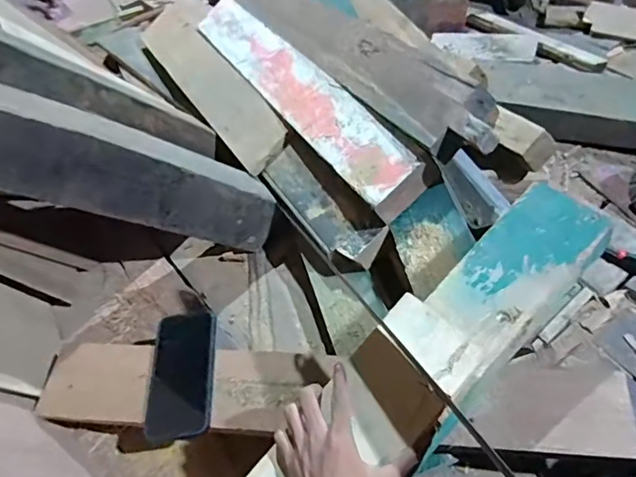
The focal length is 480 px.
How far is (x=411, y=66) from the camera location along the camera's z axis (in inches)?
26.55

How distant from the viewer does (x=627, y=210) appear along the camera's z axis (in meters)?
0.835

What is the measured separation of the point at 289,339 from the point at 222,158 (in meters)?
0.366

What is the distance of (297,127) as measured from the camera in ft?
2.687

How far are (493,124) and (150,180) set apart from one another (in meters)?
0.566

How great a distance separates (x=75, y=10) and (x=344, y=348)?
122.0 centimetres

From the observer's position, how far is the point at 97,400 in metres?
0.662

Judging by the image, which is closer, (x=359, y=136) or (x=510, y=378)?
(x=510, y=378)

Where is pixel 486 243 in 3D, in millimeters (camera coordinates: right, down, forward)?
(193, 6, 538)

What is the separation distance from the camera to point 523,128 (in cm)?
77.9

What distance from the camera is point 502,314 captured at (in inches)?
19.44

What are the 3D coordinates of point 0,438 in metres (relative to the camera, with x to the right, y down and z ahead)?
(-0.352, 0.225, 0.572)

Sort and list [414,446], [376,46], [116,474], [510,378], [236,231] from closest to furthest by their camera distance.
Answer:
[414,446]
[510,378]
[116,474]
[376,46]
[236,231]

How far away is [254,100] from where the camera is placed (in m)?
0.944

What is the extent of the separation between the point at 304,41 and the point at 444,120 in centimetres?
42.4

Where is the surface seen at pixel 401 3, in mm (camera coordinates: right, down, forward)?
(199, -555, 1149)

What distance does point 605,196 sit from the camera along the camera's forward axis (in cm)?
87.5

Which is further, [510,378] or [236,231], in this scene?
[236,231]

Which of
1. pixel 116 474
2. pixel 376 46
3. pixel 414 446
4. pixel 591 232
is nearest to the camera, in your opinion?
pixel 414 446

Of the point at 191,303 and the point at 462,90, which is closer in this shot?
the point at 462,90

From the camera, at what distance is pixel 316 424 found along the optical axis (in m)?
0.448

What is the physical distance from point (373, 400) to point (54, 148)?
1.603 feet

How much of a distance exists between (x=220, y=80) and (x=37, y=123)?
455 millimetres
